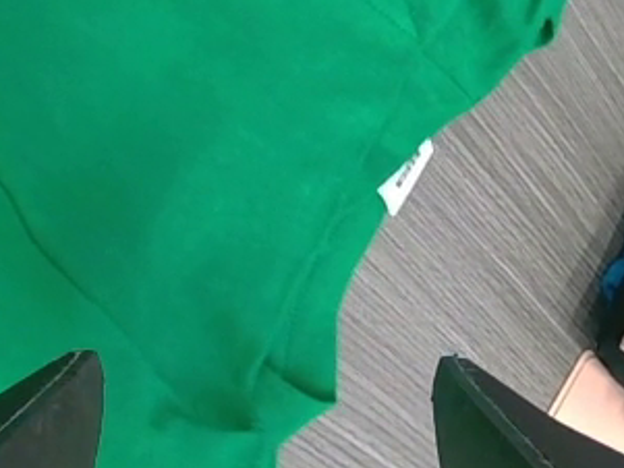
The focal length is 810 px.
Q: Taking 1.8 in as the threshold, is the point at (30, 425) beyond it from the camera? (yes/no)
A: yes
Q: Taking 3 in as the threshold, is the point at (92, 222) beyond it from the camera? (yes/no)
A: yes
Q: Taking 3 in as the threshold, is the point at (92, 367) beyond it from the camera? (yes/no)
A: yes
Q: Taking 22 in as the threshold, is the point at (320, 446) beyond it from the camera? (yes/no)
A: no
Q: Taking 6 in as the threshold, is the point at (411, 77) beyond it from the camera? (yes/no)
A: yes
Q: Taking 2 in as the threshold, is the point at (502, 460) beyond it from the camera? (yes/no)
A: yes
